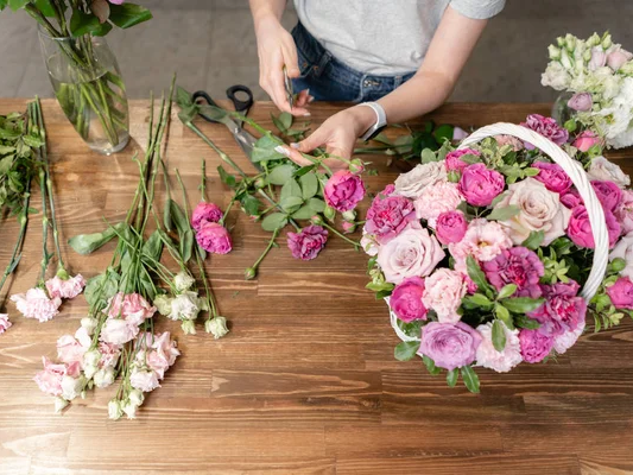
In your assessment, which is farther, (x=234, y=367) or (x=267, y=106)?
(x=267, y=106)

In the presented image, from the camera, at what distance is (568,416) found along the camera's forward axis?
2.85 feet

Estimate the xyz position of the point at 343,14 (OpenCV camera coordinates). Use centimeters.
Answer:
(6, -49, 123)

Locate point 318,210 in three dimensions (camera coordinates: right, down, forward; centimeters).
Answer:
(0, -5, 100)

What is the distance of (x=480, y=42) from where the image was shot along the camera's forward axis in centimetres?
258

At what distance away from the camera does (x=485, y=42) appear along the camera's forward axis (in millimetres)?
2587

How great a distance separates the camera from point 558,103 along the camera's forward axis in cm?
112

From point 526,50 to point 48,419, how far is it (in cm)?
247

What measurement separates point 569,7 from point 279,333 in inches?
101

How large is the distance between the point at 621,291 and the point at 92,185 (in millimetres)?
906

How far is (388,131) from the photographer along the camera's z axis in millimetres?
1160

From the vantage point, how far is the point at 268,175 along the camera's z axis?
3.38 feet

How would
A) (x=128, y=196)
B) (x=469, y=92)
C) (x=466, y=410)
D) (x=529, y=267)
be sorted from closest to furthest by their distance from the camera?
(x=529, y=267) → (x=466, y=410) → (x=128, y=196) → (x=469, y=92)

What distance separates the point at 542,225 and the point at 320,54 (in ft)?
2.76

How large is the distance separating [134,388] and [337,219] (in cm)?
46

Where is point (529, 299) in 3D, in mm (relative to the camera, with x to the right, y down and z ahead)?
(239, 70, 638)

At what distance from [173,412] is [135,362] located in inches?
3.8

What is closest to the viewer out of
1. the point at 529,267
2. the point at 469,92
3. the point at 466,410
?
the point at 529,267

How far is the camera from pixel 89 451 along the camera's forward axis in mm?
813

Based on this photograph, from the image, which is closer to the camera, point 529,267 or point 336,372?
point 529,267

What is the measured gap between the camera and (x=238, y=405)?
857mm

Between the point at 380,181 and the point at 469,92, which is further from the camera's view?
the point at 469,92

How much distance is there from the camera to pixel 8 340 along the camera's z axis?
2.97 feet
